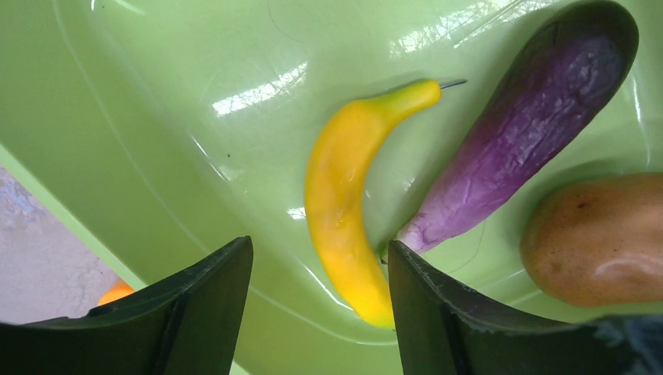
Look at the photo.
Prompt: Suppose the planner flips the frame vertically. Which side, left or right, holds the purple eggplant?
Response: right

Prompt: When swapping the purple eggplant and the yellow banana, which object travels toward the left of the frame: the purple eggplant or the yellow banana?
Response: the purple eggplant

